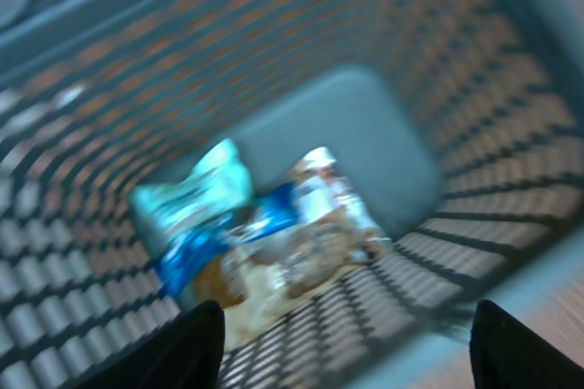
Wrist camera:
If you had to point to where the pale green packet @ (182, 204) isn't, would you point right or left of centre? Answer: right
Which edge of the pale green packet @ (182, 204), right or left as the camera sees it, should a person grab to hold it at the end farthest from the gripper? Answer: left
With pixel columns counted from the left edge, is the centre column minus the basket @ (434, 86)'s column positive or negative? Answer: negative
